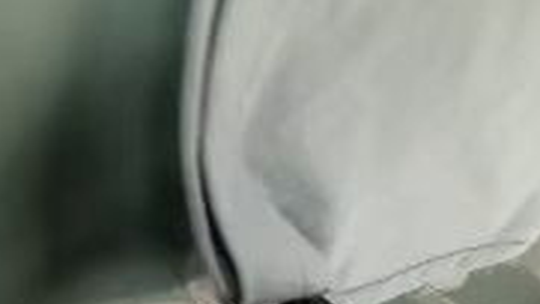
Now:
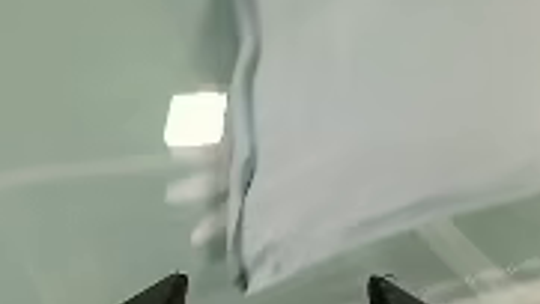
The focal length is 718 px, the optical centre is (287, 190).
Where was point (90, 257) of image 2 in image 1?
out of view
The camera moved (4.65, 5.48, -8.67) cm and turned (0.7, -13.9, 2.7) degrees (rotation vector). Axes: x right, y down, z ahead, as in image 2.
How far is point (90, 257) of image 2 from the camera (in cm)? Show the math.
In image 1: out of view, so can't triangulate
Estimated depth: about 26.2 cm
